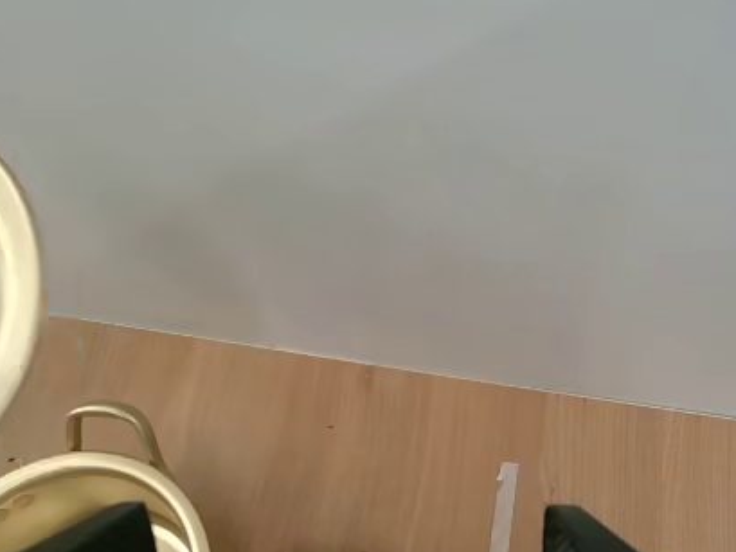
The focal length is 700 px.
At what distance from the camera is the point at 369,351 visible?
0.504m

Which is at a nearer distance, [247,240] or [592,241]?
[592,241]

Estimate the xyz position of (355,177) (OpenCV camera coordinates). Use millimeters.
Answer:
(-6, -48, 352)

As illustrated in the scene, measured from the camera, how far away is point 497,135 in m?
0.307

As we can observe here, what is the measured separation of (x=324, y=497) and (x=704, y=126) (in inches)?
12.88

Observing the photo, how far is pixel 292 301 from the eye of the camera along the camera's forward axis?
1.536 ft

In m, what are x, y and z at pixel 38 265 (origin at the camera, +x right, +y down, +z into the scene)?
(-0.112, -0.003, 0.248)

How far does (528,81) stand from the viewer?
280mm

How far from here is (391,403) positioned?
19.70 inches

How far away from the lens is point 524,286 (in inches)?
15.53

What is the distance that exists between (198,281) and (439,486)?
0.212 m

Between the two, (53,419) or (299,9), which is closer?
(299,9)

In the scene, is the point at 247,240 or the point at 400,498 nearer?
the point at 247,240

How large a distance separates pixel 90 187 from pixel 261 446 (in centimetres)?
20.4

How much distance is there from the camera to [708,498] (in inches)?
17.09

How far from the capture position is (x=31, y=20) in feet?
1.039

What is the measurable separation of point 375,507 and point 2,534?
8.60 inches
